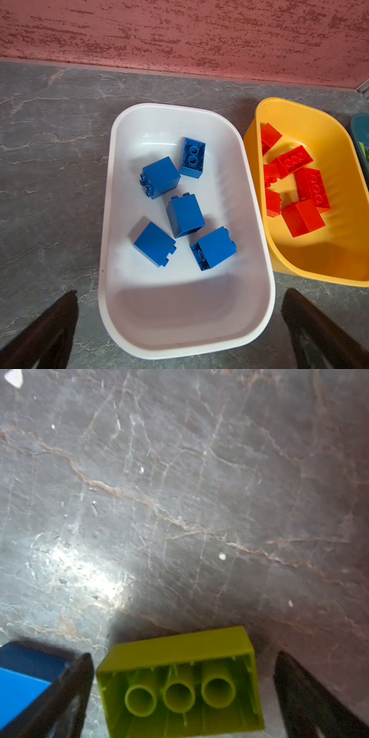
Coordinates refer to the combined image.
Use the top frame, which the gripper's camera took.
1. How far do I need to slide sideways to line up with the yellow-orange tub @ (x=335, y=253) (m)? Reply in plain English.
The side-to-side move that centers the gripper on the yellow-orange tub @ (x=335, y=253) is 0.224 meters right.
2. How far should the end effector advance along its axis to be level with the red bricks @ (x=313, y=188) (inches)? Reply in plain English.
Projected onto the approach axis, the distance from the fingertips to the red bricks @ (x=313, y=188) comes to 8.6 inches.
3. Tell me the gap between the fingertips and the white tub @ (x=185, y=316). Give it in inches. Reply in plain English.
The gap between the jaw tips and the white tub @ (x=185, y=316) is about 6.4 inches.
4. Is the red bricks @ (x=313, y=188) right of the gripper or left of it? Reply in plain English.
The side of the gripper that the red bricks @ (x=313, y=188) is on is the right.
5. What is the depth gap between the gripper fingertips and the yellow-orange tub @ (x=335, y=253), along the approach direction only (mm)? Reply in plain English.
Ignoring sideways offset, the yellow-orange tub @ (x=335, y=253) is ahead of the fingertips along the gripper's axis by 159 millimeters.
